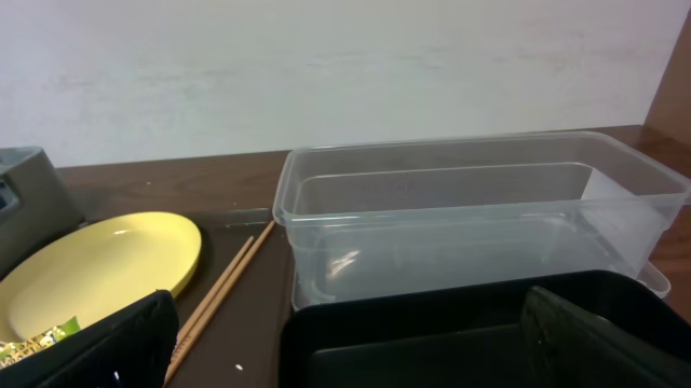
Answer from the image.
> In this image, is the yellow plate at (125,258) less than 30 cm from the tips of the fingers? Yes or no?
no
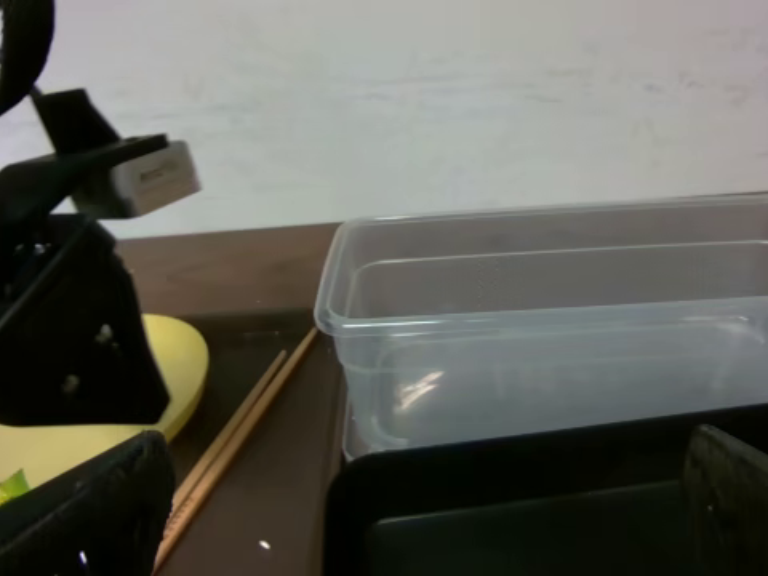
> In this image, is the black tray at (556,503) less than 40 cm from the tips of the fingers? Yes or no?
yes
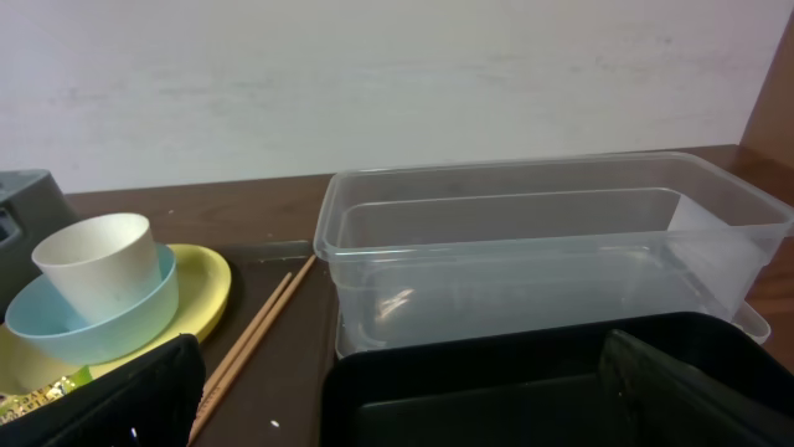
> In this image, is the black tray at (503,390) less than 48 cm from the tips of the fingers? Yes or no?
yes
